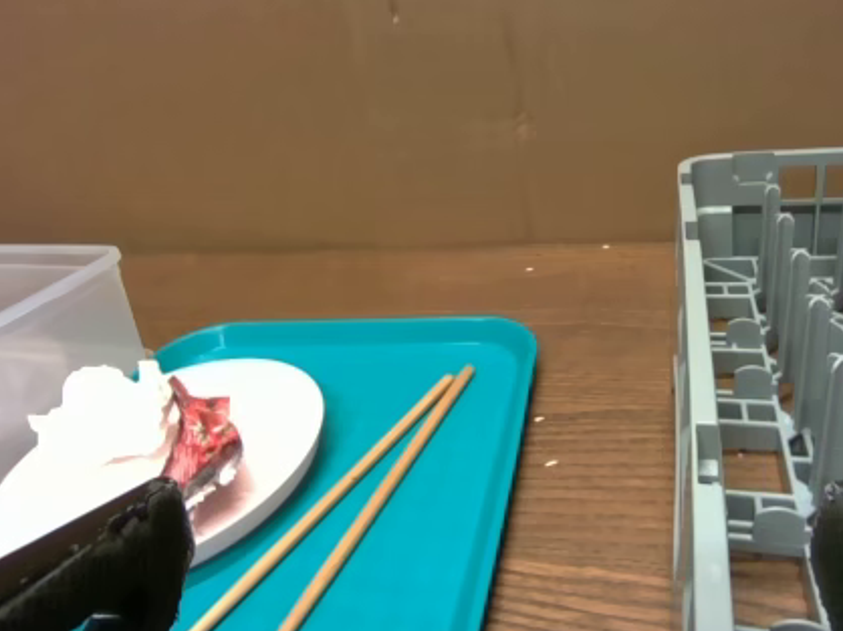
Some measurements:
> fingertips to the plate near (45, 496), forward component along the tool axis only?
0.215 metres ahead.
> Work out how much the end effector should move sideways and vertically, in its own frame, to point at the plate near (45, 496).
Shift 0.265 metres left and 0.202 metres down.
